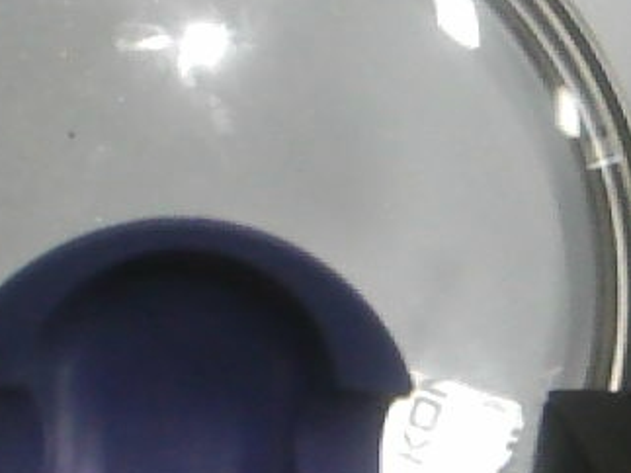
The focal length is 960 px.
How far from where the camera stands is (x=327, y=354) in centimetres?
11.8

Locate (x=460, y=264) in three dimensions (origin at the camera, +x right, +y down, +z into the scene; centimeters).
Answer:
(2.6, 0.5, 18.0)

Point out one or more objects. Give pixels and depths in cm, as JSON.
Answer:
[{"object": "blue knob", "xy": [172, 460], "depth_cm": 12.4}, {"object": "lid", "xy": [184, 90], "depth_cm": 16.4}]

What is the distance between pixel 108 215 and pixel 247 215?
25mm

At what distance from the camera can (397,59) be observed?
0.170m

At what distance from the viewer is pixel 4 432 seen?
113 millimetres

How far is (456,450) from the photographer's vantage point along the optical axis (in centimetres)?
18.6

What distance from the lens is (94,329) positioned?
115 mm

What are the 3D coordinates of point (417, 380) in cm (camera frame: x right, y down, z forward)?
(1.9, 2.7, 18.2)

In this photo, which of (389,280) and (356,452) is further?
(389,280)

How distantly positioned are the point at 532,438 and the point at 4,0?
12.5 cm

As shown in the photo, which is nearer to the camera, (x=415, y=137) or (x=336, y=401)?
(x=336, y=401)

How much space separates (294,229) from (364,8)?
0.040 meters

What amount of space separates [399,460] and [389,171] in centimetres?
5.5

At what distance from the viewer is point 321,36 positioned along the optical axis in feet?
0.547

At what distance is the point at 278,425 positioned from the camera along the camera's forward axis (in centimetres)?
12.5

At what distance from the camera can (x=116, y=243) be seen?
0.110 meters
